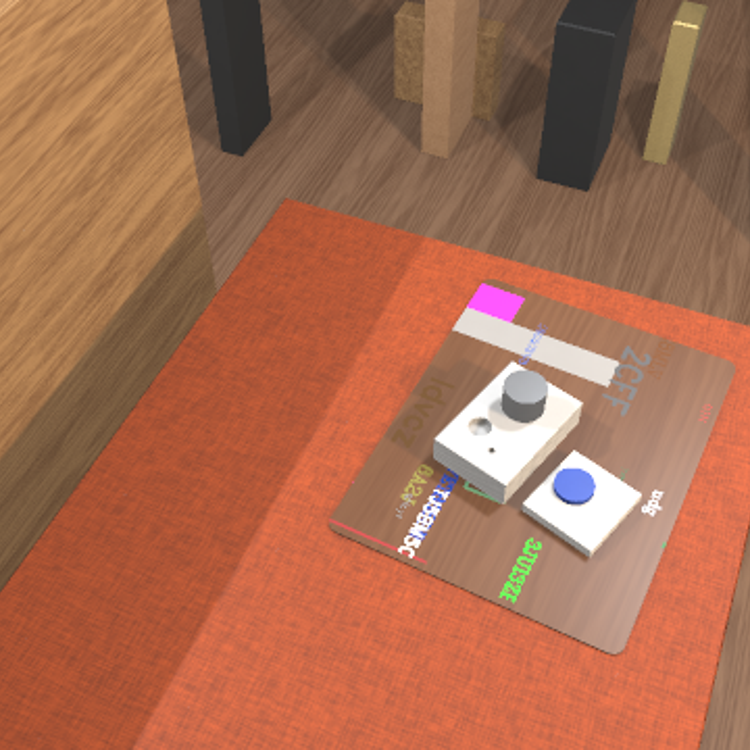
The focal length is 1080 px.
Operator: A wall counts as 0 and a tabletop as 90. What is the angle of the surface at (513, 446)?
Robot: 90 degrees.
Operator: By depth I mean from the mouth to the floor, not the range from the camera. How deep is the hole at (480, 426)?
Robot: 1 centimetre.
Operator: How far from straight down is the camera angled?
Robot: 40 degrees.
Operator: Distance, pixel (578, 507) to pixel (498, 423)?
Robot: 11 centimetres.
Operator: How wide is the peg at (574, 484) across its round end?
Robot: 4 centimetres.
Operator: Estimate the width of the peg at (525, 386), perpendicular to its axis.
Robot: 4 centimetres.
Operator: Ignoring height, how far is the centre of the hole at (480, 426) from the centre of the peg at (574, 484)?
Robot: 11 centimetres.
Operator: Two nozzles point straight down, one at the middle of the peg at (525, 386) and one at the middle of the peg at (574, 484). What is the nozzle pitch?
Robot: 10 centimetres.
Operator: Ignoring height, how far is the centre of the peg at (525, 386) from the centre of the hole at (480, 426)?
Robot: 5 centimetres.
